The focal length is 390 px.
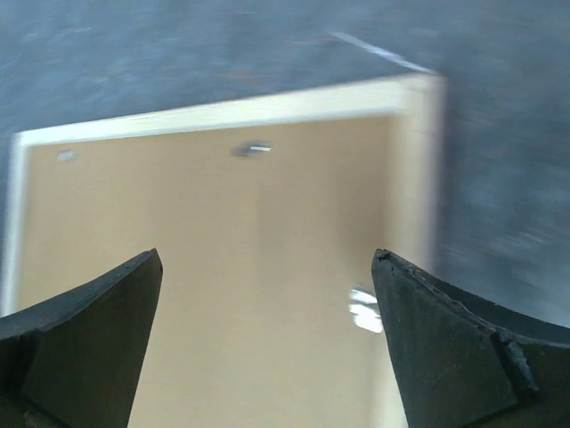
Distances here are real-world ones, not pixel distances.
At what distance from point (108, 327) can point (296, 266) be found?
0.482ft

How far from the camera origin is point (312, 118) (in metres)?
0.236

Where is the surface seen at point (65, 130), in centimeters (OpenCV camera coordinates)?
(-23.2, -8.8, 39.5)

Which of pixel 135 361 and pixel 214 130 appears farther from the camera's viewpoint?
pixel 214 130

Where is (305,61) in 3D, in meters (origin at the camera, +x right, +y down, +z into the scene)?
(0.013, -0.096, 0.242)

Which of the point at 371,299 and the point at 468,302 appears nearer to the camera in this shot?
the point at 468,302

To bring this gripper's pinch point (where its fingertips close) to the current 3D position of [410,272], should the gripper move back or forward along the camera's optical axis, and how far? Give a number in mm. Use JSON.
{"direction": "back", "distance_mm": 32}

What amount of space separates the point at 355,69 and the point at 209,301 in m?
0.180

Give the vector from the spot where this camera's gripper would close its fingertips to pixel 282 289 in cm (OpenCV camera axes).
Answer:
(0.6, 3.0, 9.1)

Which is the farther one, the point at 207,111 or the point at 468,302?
the point at 207,111

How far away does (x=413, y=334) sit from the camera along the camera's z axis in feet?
0.358

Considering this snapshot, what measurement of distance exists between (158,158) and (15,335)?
259mm

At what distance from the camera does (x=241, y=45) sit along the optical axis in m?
0.271

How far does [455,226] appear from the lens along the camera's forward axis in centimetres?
19.0

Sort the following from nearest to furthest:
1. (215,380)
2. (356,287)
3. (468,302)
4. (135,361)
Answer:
(468,302), (135,361), (356,287), (215,380)

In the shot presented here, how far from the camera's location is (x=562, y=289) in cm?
16.6

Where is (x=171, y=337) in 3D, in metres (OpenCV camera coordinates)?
(-0.087, 0.095, 0.291)

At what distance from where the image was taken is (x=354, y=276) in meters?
0.216

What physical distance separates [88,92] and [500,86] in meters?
0.360

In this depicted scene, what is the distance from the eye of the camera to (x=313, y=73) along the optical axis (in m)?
0.238

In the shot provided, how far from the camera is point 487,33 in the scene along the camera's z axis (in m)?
0.187

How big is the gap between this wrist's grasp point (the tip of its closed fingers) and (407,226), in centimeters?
8.9

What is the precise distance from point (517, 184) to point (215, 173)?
0.185 meters

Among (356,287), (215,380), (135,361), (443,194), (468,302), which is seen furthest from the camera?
(215,380)

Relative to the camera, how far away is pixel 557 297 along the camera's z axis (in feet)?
0.548

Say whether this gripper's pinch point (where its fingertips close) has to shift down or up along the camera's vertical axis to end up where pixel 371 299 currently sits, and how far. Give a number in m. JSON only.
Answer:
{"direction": "down", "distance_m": 0.029}

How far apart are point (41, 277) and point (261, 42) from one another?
342mm
